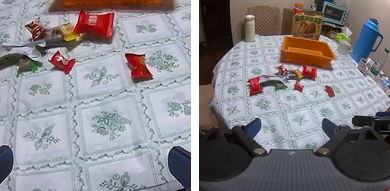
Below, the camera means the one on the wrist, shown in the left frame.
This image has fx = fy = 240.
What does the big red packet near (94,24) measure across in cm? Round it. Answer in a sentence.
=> That'd be about 4 cm.
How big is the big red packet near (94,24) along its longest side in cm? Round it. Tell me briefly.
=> Around 7 cm, longest side.
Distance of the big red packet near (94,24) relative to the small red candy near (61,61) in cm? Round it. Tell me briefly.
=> 9 cm
